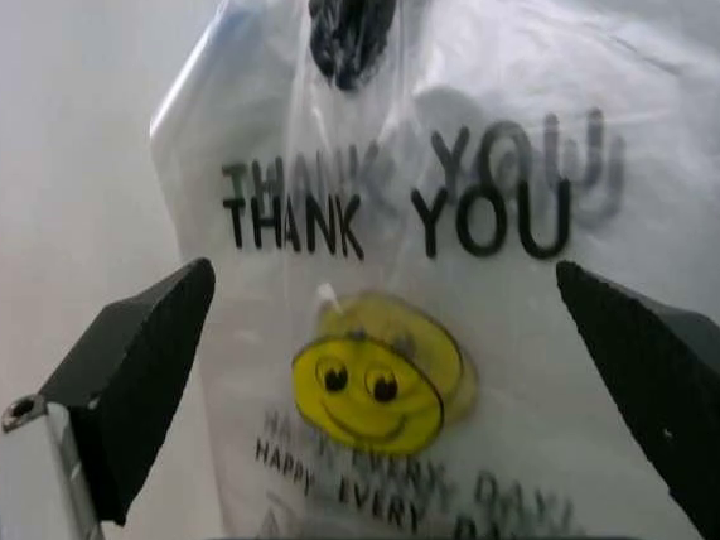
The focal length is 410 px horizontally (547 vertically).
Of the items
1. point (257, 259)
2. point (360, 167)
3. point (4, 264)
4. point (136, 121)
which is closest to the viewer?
point (360, 167)

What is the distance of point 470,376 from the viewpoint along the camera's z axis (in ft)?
0.76

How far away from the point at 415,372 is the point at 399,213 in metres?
0.07

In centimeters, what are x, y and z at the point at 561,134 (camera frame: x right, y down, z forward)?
(9.4, -4.7, 19.3)

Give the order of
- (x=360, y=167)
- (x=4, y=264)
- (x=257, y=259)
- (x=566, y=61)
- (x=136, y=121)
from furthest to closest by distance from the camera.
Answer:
(x=4, y=264)
(x=136, y=121)
(x=257, y=259)
(x=360, y=167)
(x=566, y=61)

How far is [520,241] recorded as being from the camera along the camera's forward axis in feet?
0.68

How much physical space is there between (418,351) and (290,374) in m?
0.10

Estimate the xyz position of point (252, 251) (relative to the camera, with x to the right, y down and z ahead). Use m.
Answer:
(-0.080, -0.010, 0.301)

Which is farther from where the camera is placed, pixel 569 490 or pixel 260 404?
pixel 260 404

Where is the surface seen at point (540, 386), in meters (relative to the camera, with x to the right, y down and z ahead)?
(0.093, 0.045, 0.214)

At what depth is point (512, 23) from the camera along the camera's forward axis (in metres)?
0.20

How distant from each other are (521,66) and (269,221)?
0.18 m

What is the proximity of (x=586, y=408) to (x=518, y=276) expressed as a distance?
2.25 inches

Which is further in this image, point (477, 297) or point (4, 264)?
point (4, 264)

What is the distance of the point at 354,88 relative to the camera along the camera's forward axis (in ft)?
0.79

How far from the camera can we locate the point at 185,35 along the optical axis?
32.9 cm

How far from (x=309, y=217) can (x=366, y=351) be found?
7.6cm

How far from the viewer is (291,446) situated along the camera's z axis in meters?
0.30

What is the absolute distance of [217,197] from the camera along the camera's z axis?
0.30m

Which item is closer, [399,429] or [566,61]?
[566,61]

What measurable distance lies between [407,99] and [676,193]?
5.00 inches

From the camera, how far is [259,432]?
1.059 feet

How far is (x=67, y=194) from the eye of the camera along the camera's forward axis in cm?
43.6
